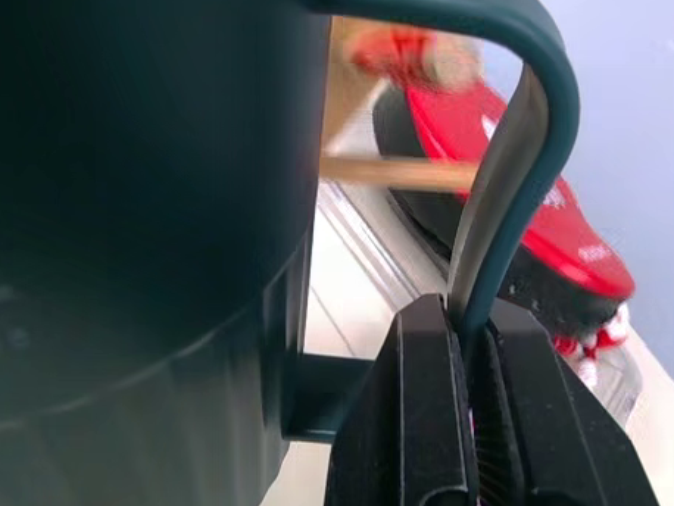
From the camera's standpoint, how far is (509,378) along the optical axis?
0.07 metres

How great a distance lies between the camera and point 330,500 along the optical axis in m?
0.06

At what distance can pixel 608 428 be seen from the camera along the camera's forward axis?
62 millimetres

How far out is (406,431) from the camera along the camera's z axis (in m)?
0.06

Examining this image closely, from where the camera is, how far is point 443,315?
8.1 cm

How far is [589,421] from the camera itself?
0.206ft

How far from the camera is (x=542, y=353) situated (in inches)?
2.85

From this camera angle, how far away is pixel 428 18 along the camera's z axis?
6.0 centimetres

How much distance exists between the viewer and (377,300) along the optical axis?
0.39 meters
